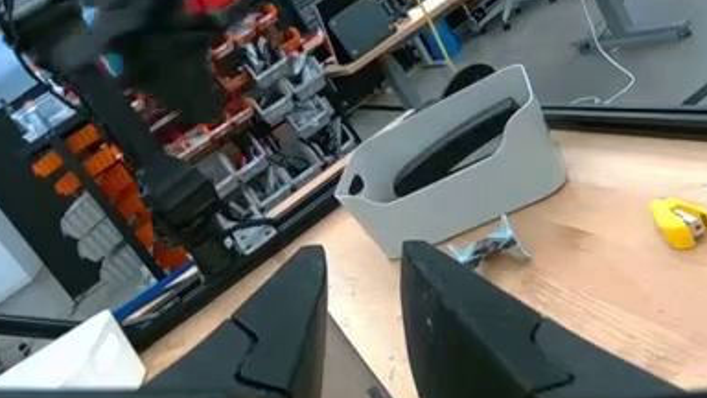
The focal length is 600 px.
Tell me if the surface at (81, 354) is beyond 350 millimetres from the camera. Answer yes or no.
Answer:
Yes.
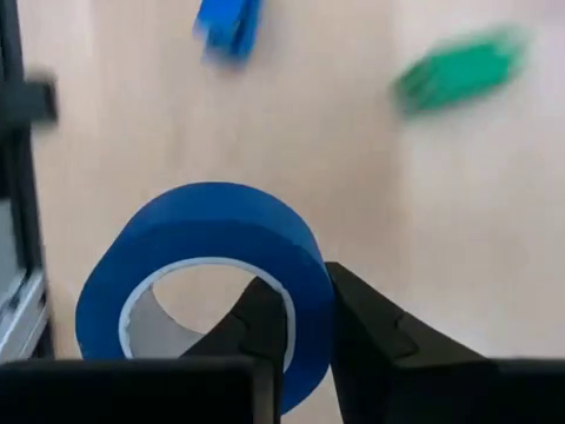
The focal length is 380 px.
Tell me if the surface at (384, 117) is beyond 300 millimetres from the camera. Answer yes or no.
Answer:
No.
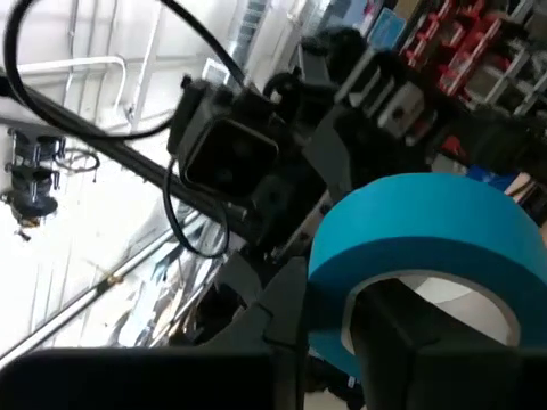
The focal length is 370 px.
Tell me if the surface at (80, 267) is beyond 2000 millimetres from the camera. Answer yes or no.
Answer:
Yes.
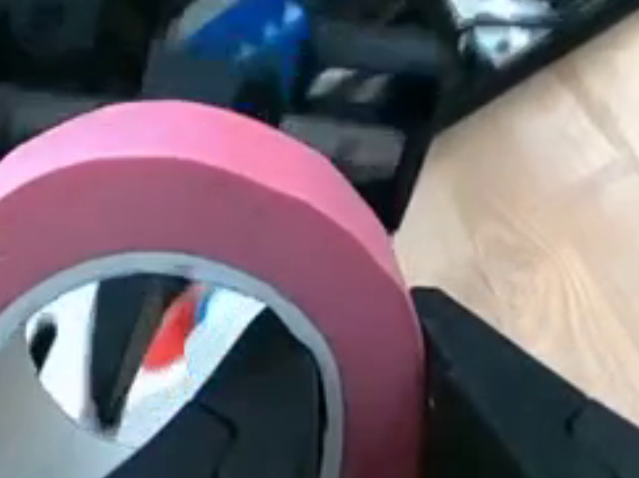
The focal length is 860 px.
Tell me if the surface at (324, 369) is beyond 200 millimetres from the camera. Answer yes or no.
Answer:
No.
